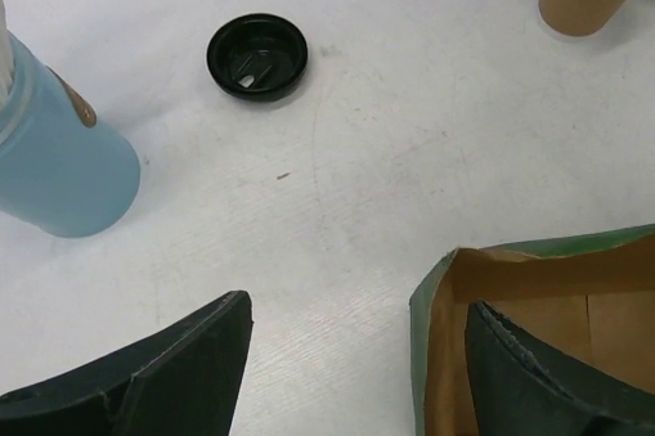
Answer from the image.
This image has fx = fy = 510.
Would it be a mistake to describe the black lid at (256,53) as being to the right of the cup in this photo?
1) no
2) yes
1
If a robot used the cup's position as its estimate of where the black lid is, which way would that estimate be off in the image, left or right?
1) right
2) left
2
